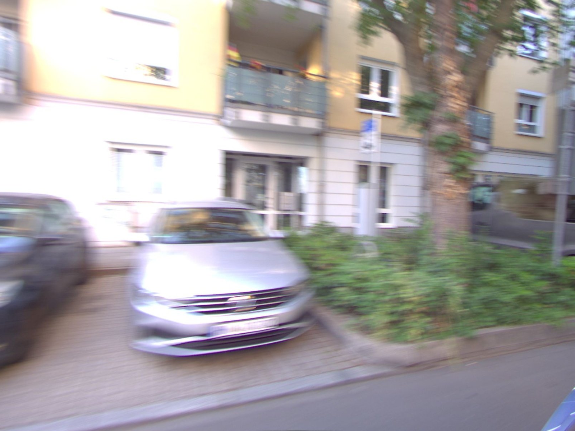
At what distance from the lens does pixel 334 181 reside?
34.4 feet

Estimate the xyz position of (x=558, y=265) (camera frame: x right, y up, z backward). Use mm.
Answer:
(3602, -641, -4631)

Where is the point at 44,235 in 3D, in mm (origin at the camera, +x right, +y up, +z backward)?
(-2647, -207, -3989)

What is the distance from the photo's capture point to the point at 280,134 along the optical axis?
32.3 ft

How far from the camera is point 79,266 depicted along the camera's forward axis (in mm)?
5239

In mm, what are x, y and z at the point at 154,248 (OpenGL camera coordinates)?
(-1443, -343, -3933)

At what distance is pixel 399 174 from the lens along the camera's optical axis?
1124 cm

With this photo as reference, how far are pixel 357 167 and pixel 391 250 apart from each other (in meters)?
5.94

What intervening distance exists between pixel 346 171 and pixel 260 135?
278 cm

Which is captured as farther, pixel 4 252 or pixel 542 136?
pixel 542 136

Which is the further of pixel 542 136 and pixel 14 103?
pixel 542 136

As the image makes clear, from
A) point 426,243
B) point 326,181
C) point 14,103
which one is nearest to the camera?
point 426,243

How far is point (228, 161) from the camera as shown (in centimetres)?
1235

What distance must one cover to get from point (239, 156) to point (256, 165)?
1.84 metres

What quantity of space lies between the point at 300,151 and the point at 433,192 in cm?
586

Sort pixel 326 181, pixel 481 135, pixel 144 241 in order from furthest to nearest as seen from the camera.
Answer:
pixel 481 135 > pixel 326 181 > pixel 144 241

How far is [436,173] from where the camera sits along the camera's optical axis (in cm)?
455

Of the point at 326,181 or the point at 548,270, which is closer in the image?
the point at 548,270

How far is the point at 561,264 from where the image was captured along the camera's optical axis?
16.6 feet

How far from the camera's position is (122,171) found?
8744 mm

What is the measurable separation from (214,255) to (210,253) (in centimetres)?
5

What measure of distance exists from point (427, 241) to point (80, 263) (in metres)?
4.98

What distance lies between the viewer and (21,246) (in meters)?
3.61
